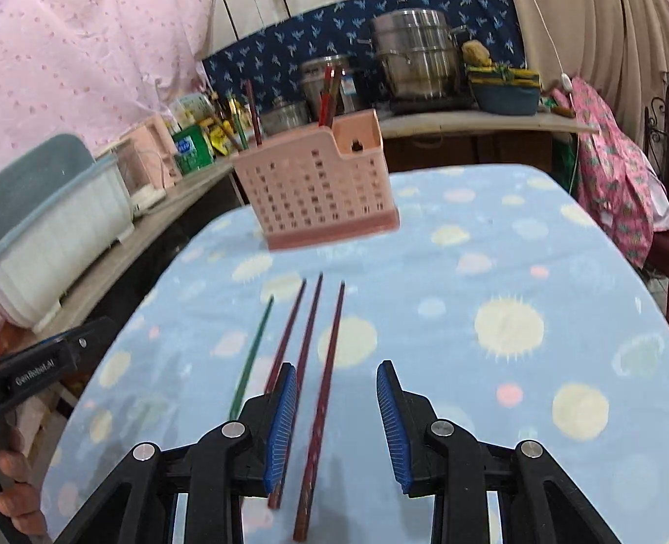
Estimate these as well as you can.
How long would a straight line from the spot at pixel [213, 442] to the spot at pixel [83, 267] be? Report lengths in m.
roughly 0.591 meters
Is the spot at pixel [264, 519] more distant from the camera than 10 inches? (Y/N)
N
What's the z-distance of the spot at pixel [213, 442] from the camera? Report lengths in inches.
Somewhere near 2.6 inches.
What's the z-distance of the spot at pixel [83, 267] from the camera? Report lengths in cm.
About 44.0 centimeters from the camera.
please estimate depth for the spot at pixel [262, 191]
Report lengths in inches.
Maybe 14.6 inches.
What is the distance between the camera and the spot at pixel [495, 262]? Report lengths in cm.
About 27.5 centimeters from the camera.
